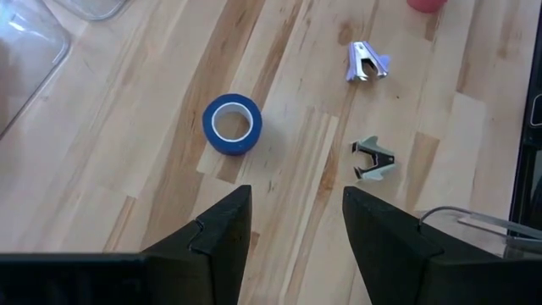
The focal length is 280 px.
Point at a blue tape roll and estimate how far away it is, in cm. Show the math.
Pixel: (232, 102)
Endpoints: (214, 101), (252, 148)
Size in the image = sqrt((252 - 214)^2 + (148 - 101)^2) = 60 px
Real size ≈ 6.3 cm
Distance = focal length * real size / size in the image = 280 * 6.3 / 60 = 29.4 cm
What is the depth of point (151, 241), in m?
0.274
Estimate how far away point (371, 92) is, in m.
0.331
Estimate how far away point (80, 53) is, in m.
0.303
